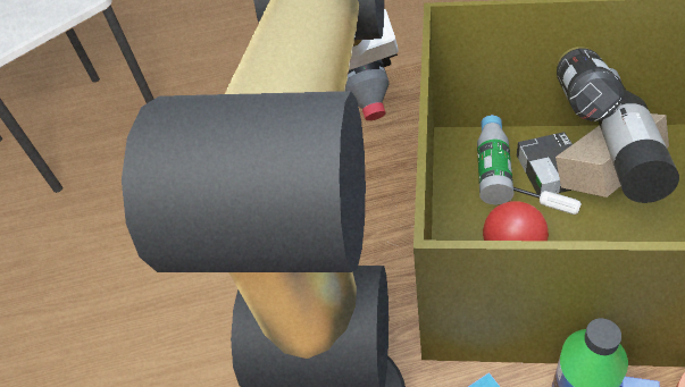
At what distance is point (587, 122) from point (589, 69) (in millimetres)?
228

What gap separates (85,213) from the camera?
1849 mm

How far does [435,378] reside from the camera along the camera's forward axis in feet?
2.270

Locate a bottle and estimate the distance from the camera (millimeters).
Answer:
(638, 151), 652 millimeters

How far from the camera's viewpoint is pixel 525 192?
831 millimetres

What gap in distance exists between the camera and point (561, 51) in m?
0.823

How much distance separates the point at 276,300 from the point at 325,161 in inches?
5.21

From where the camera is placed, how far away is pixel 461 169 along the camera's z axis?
2.923 feet

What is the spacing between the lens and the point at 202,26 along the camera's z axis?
244.6cm

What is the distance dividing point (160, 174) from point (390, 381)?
41.9 centimetres

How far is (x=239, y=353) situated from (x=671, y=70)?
0.699m

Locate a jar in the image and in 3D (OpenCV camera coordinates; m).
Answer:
[589, 84], at (0.286, -0.127, 0.692)

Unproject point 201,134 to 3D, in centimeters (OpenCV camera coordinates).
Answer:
(-7.5, -3.2, 33.3)

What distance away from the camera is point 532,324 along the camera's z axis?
62.2cm

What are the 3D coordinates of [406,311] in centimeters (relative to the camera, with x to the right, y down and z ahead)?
(7.8, 14.5, 75.3)

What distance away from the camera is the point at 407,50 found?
2.184 m
